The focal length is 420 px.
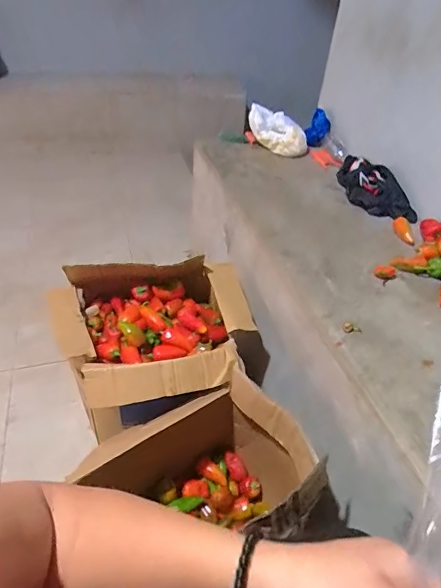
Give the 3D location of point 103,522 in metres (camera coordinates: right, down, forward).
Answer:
(-0.085, 0.167, 0.305)

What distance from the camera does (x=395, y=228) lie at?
39.97 inches

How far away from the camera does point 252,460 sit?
951mm

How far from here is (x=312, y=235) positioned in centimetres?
96.9

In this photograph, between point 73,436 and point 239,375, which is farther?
point 73,436

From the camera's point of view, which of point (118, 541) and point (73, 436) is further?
point (73, 436)

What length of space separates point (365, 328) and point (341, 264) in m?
0.195

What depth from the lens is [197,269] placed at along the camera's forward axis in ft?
3.436

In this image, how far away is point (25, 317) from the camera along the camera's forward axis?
4.867 feet

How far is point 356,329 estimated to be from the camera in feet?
2.461

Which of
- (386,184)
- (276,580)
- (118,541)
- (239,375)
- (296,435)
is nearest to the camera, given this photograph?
(276,580)

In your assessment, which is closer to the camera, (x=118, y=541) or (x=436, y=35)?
(x=118, y=541)

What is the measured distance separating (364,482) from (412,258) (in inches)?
19.33

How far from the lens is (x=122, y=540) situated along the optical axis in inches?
11.77

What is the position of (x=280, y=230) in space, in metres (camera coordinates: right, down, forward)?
(0.137, -0.146, 0.959)

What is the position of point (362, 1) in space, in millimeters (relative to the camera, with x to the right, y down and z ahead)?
(356, -733, 1046)

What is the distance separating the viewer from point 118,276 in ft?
3.306

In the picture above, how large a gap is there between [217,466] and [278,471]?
0.456 ft

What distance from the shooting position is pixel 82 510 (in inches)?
12.29

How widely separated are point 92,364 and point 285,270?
445 mm

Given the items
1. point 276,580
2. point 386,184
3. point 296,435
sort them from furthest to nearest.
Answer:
point 386,184
point 296,435
point 276,580

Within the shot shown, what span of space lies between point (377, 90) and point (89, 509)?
3.845ft

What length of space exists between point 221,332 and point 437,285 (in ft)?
1.559
